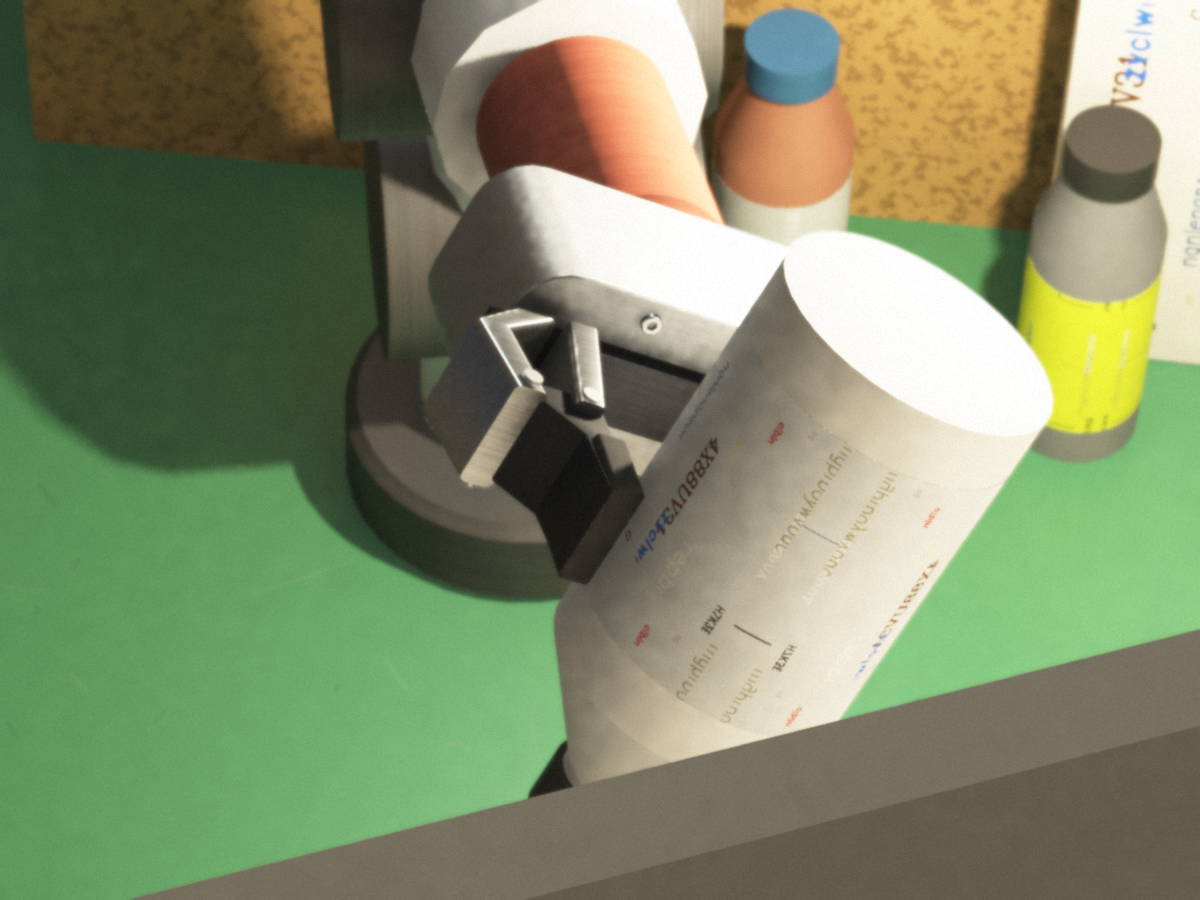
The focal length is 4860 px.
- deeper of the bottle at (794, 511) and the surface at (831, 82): surface at (831, 82)
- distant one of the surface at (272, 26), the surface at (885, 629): surface at (272, 26)
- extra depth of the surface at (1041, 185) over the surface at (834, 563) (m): 0.62
